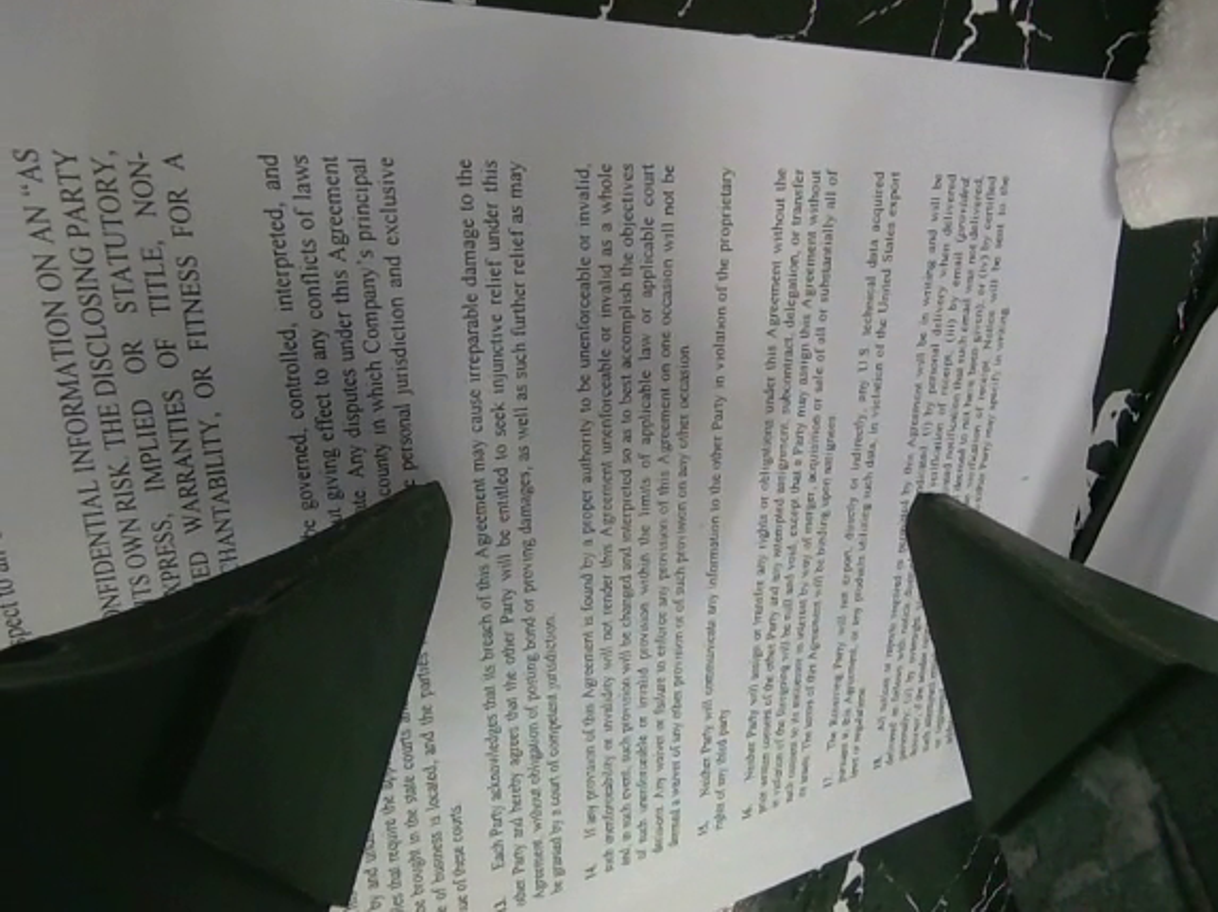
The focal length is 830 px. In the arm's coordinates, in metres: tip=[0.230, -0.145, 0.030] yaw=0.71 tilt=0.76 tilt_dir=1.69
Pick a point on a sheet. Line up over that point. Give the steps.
Sheet: pixel (691, 300)
Spot straight below the gripper: (621, 479)
Error right in the picture ≈ 0.015 m
Error up in the picture ≈ 0.036 m
Picture right, in the arm's axes = (cos(yaw), sin(yaw)) = (cos(0.71), sin(0.71)) = (0.758, 0.652)
Picture up, in the arm's axes = (-sin(yaw), cos(yaw)) = (-0.652, 0.758)
Move = error right * picture right + error up * picture up = 0.015 * (0.758, 0.652) + 0.036 * (-0.652, 0.758) = (-0.012, 0.037) m
Target = tip + move = (0.230, -0.145) + (-0.012, 0.037) = (0.218, -0.108) m
Distance to move = sqrt((-0.012)^2 + 0.037^2) = 0.039 m
Lined up before moving (within 0.02 m)? 0.039 >= 0.02, so no
